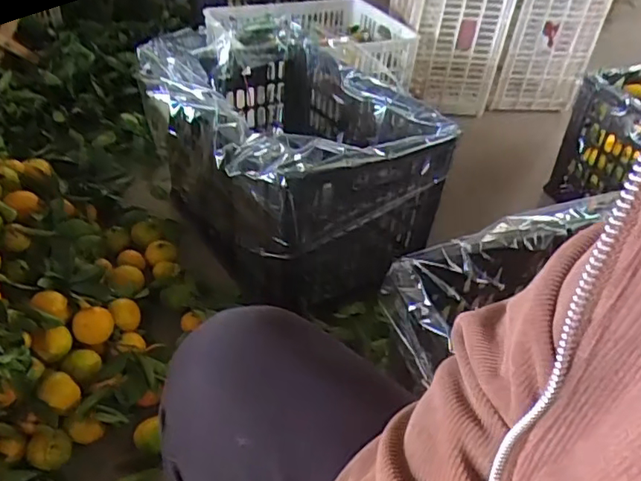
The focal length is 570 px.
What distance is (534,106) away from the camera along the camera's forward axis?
1.577 m

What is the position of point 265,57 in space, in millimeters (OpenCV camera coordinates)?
(-109, -361, 1125)

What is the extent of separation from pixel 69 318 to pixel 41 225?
18.3 cm

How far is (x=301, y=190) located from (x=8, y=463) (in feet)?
1.653

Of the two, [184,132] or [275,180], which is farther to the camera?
[184,132]

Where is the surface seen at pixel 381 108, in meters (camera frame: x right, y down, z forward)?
(0.107, -0.232, 1.002)

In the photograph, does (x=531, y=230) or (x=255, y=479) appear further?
(x=531, y=230)

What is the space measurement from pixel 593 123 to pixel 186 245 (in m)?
0.855

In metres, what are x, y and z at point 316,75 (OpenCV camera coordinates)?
(-0.009, -0.327, 1.132)

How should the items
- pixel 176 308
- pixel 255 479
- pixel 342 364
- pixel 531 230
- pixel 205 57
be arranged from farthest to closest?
pixel 205 57 > pixel 176 308 > pixel 531 230 > pixel 342 364 > pixel 255 479

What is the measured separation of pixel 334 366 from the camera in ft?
1.295

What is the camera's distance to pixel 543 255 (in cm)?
74.8

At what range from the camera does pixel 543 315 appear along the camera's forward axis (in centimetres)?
26.1

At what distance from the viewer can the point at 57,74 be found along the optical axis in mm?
1344

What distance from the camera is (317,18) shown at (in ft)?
4.664

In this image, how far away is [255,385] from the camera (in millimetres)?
361

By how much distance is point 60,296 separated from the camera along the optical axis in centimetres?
81.2

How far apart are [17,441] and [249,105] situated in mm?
727

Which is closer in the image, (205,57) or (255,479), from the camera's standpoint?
(255,479)

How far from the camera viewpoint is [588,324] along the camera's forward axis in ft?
0.563

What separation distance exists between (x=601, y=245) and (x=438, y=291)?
1.874 ft

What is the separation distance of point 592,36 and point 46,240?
4.307 feet

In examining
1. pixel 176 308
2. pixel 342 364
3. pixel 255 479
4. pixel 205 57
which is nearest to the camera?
pixel 255 479
